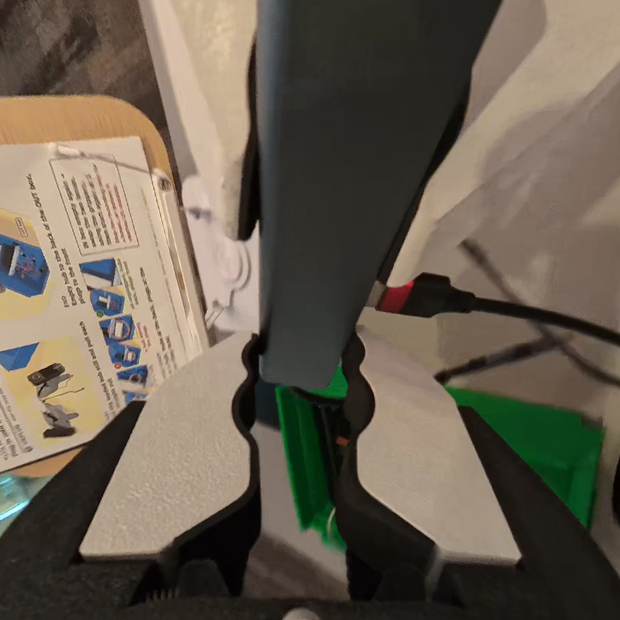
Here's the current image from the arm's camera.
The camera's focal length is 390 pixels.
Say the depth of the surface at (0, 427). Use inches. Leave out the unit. 14.2
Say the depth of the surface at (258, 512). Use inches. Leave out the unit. 2.8
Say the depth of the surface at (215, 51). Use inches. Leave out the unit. 2.7
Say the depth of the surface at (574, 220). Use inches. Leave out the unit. 12.1
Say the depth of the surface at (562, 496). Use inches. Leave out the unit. 14.0
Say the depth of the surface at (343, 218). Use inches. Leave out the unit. 3.0
